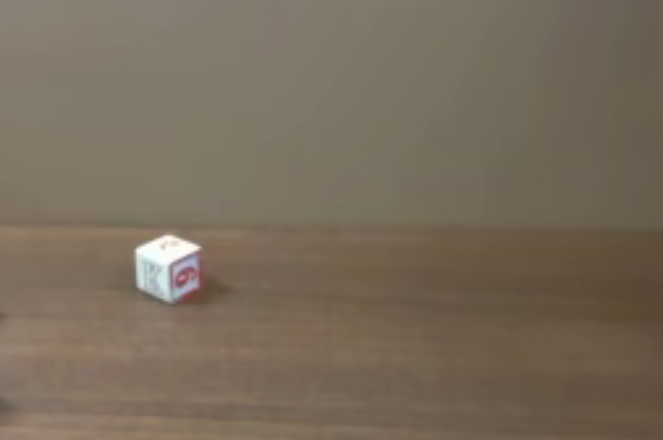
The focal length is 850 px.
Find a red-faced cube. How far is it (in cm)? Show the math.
Pixel: (166, 260)
Edge pixels: (169, 237), (169, 302)
Size in the image = 302 − 237 = 65 px
Actual size ≈ 4.1 cm
Depth = focal length × actual size ÷ size in the image = 850 × 4.1 ÷ 65 = 53.6 cm
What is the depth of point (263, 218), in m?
0.642
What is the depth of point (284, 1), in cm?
57.2
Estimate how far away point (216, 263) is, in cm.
58.3
